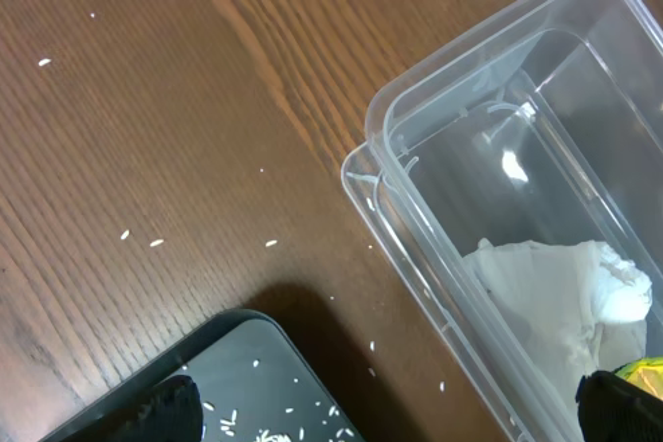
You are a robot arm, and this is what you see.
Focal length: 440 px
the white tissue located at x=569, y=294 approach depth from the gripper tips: 0.14 m
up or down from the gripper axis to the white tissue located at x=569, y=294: down
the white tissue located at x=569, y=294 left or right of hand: right
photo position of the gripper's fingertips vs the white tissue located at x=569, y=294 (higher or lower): lower
